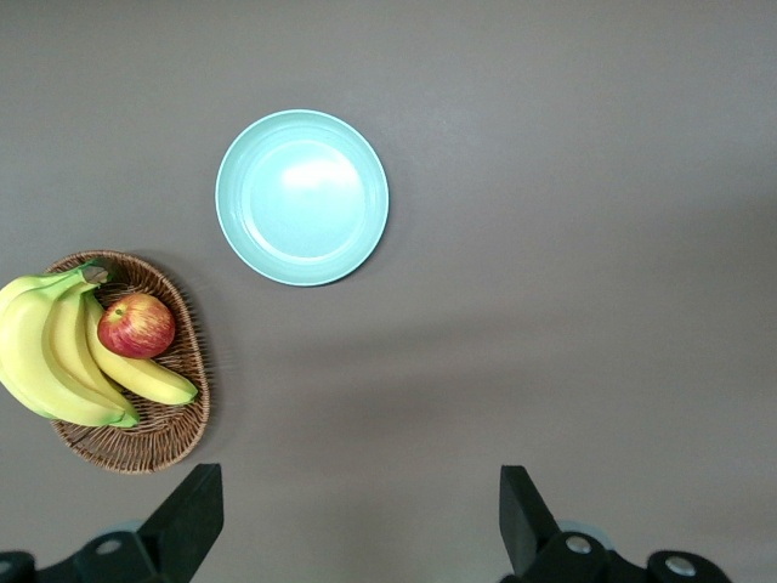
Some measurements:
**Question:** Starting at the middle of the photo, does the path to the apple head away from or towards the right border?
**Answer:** Away from

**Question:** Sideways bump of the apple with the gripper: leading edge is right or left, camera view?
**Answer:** Left

